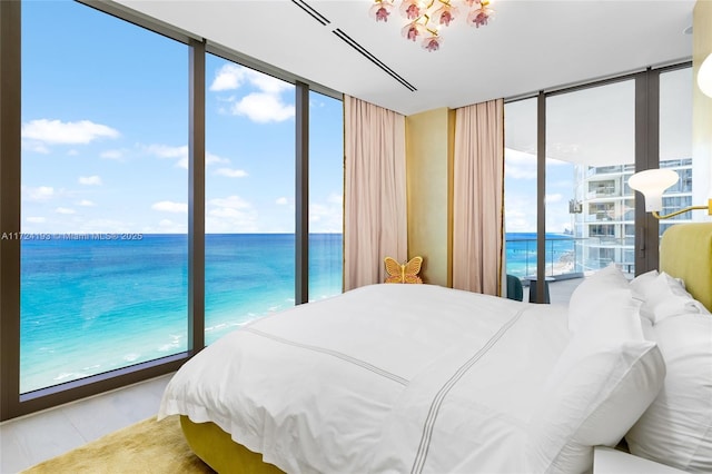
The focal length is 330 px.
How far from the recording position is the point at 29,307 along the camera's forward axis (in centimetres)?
261

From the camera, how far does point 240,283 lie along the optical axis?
608 cm

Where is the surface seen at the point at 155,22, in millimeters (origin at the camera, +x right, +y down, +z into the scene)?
(-1435, -1530, 2324)

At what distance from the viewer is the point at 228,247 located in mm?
6539

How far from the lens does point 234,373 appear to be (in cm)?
128

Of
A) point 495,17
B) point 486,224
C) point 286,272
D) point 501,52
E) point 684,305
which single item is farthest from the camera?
point 286,272

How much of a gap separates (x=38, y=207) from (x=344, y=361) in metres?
2.81

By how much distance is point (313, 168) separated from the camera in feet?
12.7

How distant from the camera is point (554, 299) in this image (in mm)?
3594

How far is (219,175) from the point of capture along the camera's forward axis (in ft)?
17.6

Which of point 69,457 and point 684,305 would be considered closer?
point 684,305

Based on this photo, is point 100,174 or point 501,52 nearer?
point 501,52

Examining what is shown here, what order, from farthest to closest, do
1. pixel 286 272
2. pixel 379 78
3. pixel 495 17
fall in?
pixel 286 272
pixel 379 78
pixel 495 17

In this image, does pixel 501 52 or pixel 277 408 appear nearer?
pixel 277 408

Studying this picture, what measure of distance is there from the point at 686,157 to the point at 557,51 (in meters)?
1.46

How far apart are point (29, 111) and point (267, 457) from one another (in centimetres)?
256

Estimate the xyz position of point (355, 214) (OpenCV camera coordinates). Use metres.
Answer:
(-0.01, -0.26, 3.74)

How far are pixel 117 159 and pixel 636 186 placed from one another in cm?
459

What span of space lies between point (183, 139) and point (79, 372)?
2075 mm

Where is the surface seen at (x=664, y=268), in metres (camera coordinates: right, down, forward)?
(1.67, 0.17, 1.76)

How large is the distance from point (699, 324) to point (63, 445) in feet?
8.75

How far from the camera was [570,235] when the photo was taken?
348 centimetres

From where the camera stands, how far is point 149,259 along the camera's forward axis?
4.80 metres
